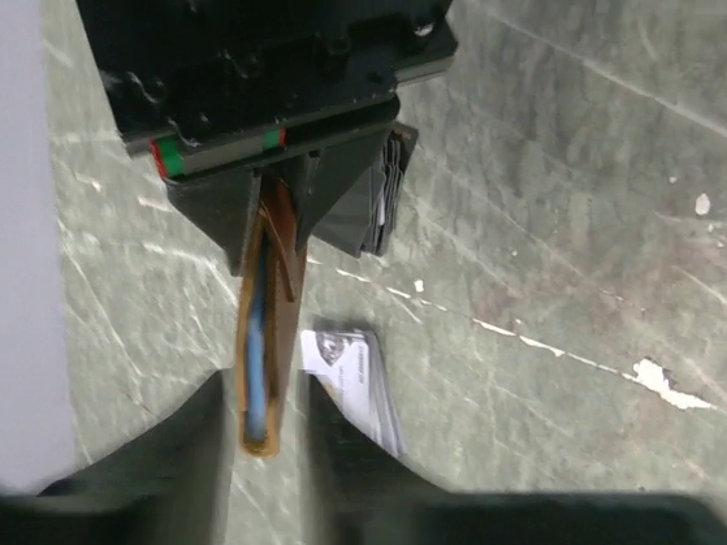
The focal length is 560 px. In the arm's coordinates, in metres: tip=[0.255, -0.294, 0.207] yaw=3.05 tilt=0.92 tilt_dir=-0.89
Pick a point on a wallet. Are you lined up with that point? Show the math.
Wallet: at (272, 267)
Where the gripper would land if it went straight down: (534, 274)
Gap right in the image ≈ -0.020 m
Gap up in the image ≈ 0.025 m
Image right, in the arm's axes = (cos(yaw), sin(yaw)) = (cos(3.05), sin(3.05)) = (-0.996, 0.091)
Image up, in the arm's axes = (-sin(yaw), cos(yaw)) = (-0.091, -0.996)
Move = gap right × image right + gap up × image up = -0.020 × (-0.996, 0.091) + 0.025 × (-0.091, -0.996) = (0.018, -0.027) m
New position = tip + move = (0.255, -0.294) + (0.018, -0.027) = (0.273, -0.321) m
Length of the move = √(0.018² + (-0.027)²) = 0.032 m
Lined up (within 0.02 m)? 0.032 ≥ 0.02, so no
